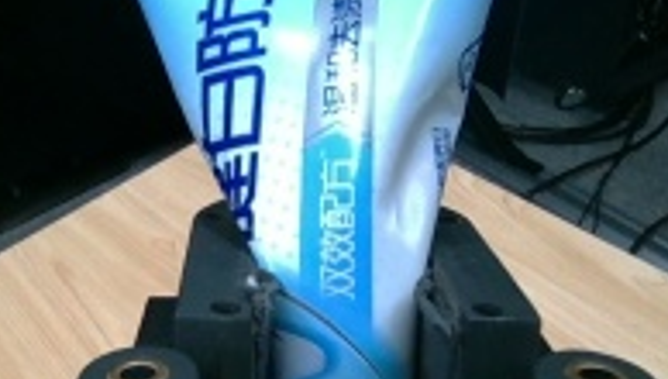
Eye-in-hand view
1. quick q: the point at (528, 273) farther from cam than the point at (15, 153)? Reply YES or NO.
NO
2. distance the point at (421, 122) and the point at (542, 67)
Tell me briefly.
Roughly 162.1 cm.
3. From the camera's point of view, which is nearer: the point at (421, 122) or the point at (652, 353)? Tell me briefly.
the point at (421, 122)
4. The point at (266, 156) is how far from the camera? Answer in a sentence.
The point at (266, 156) sits about 8.5 cm away.
5. How far does the point at (490, 335) lie from the point of view of this shot? Tell me briefly.
Roughly 7.7 cm from the viewpoint.
6. If you stretched a string from the point at (15, 153) straight to the point at (528, 273), how long would it be? Tell me briefly.
Roughly 58.1 cm.
7. Say how far the point at (652, 353) is from the point at (266, 156). Tell me briefly.
approx 34.3 cm
8. Guess how far the point at (542, 67) is from the lens. Answer in a sentence.
The depth is 163.3 cm.
